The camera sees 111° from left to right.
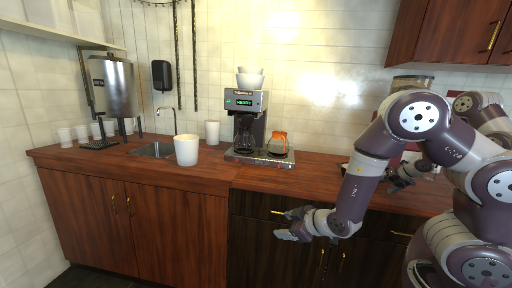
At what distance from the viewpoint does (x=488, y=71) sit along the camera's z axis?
3.727 ft

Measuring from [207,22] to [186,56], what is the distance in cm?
31.5

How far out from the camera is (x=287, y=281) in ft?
3.687

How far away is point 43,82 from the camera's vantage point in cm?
121.8

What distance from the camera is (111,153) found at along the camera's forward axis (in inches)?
47.91

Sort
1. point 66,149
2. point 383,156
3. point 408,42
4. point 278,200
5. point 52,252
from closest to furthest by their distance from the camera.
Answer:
point 383,156, point 278,200, point 408,42, point 66,149, point 52,252

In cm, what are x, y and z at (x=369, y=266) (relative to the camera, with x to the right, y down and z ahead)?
(62.7, 67.7, 99.3)

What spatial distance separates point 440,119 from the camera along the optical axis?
0.291m

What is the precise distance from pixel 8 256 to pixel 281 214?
5.788 feet

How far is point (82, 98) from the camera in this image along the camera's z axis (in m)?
1.461

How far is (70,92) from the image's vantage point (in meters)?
1.376

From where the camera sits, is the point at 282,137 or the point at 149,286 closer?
the point at 282,137

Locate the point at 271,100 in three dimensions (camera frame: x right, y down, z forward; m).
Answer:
(0.129, -0.361, 1.491)

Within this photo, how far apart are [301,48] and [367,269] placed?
4.871ft

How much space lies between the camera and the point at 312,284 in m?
1.096

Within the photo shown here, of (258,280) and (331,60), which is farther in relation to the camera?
(331,60)

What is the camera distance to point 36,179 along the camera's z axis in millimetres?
1240

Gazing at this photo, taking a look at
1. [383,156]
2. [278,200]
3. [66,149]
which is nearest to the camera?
[383,156]

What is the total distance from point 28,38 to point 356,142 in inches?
75.46

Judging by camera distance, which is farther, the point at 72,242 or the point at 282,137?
the point at 72,242

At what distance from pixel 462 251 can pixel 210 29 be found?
5.623 ft

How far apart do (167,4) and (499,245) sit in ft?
6.650

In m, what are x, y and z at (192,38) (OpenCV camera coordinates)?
(-0.512, -0.850, 1.447)
